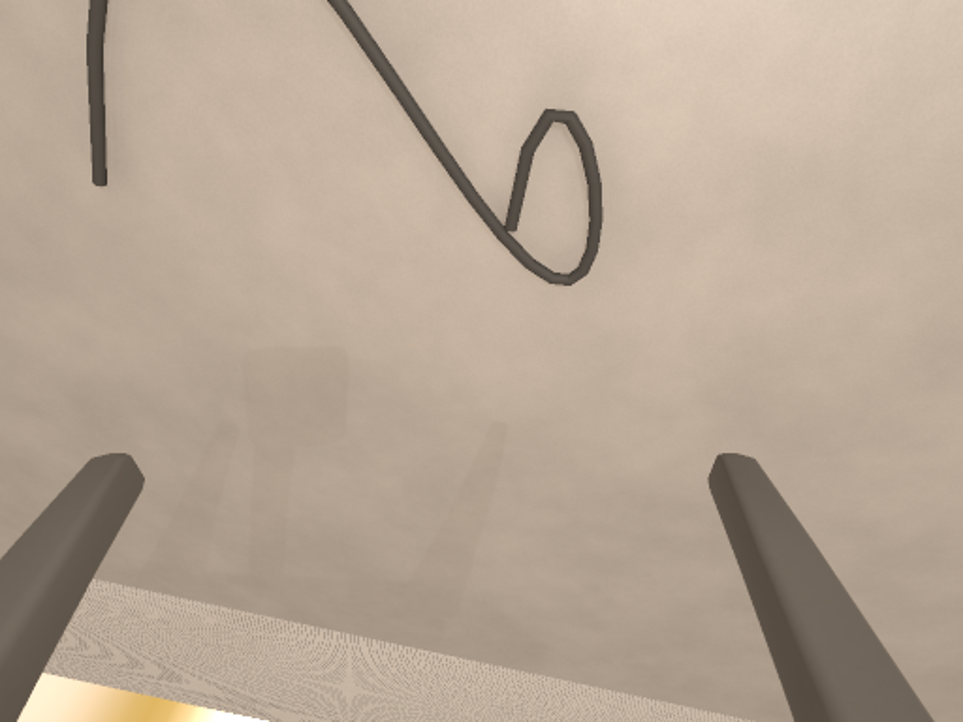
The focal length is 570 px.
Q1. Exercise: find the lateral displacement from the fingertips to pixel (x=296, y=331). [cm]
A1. 7.0 cm to the left

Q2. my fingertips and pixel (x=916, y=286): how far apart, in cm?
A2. About 18.6 cm

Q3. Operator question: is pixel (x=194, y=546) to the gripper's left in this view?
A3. Yes

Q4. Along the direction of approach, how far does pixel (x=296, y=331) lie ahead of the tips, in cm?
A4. About 13.1 cm

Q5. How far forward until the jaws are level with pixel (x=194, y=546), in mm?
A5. About 149 mm

